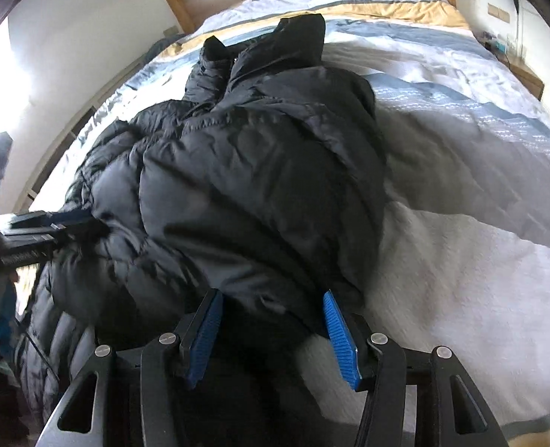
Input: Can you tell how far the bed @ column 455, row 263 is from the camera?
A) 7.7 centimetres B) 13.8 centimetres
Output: B
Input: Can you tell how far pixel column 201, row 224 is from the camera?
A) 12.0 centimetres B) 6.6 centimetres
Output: A
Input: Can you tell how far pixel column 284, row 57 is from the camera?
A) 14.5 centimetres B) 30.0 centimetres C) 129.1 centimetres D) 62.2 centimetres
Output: B
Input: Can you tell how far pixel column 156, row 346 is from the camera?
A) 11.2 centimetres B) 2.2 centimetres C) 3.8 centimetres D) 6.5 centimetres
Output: D
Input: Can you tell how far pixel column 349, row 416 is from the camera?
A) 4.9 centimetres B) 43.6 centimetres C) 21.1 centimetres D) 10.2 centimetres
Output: D
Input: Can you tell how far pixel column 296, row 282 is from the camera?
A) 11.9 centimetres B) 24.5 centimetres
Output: A
